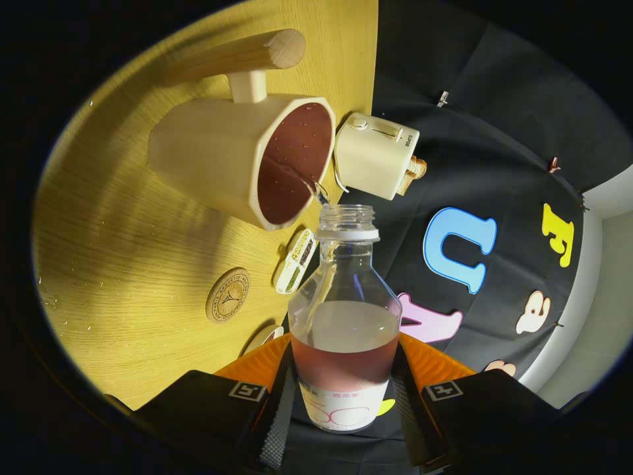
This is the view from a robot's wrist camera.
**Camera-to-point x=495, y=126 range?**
0.634 meters

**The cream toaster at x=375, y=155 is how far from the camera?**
0.374 meters

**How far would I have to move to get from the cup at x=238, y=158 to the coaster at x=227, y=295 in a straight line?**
0.225 meters

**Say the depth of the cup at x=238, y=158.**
0.071 meters

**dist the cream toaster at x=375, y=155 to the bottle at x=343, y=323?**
0.375 meters

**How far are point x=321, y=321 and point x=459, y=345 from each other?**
0.824 meters

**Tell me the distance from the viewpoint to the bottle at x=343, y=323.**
0.090 meters

